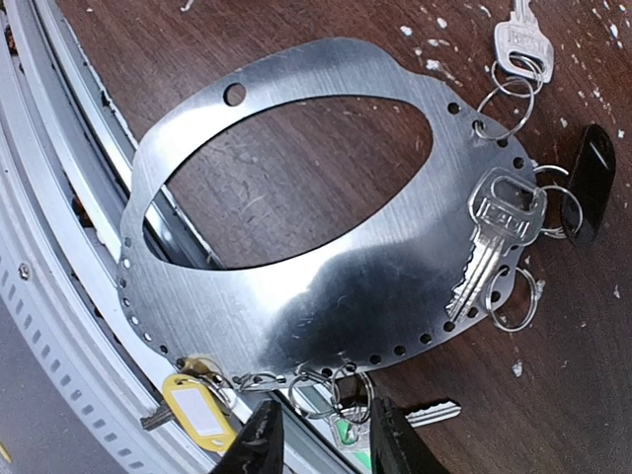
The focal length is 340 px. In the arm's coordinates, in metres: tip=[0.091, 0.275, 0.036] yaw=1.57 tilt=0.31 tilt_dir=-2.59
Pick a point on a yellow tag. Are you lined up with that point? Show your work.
Yellow tag: pixel (190, 399)
Where the gripper would land: (337, 369)
Offset right in the image ≈ -0.061 m
Offset up in the image ≈ -0.019 m
Image right, in the arm's axes = (cos(yaw), sin(yaw)) = (cos(1.57), sin(1.57)) = (0.001, 1.000)
Image up, in the arm's axes = (-sin(yaw), cos(yaw)) = (-1.000, 0.001)
Move = offset right × image right + offset up × image up = -0.061 × (0.001, 1.000) + (-0.019) × (-1.000, 0.001) = (0.019, -0.061) m
New position = tip + move = (0.091, 0.275) + (0.019, -0.061) = (0.110, 0.214) m
Length of the move = √(0.019² + (-0.061)²) = 0.064 m
Lined up (within 0.02 m)? 0.064 ≥ 0.02, so no
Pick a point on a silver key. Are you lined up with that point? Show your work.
Silver key: pixel (518, 35)
Where the gripper would land: (337, 369)
Offset right in the image ≈ 0.067 m
Offset up in the image ≈ 0.121 m
Image right, in the arm's axes = (cos(yaw), sin(yaw)) = (cos(1.57), sin(1.57)) = (0.001, 1.000)
Image up, in the arm's axes = (-sin(yaw), cos(yaw)) = (-1.000, 0.001)
Move = offset right × image right + offset up × image up = 0.067 × (0.001, 1.000) + 0.121 × (-1.000, 0.001) = (-0.121, 0.067) m
New position = tip + move = (0.091, 0.275) + (-0.121, 0.067) = (-0.030, 0.342) m
Length of the move = √((-0.121)² + 0.067²) = 0.138 m
Lined up (within 0.02 m)? 0.138 ≥ 0.02, so no
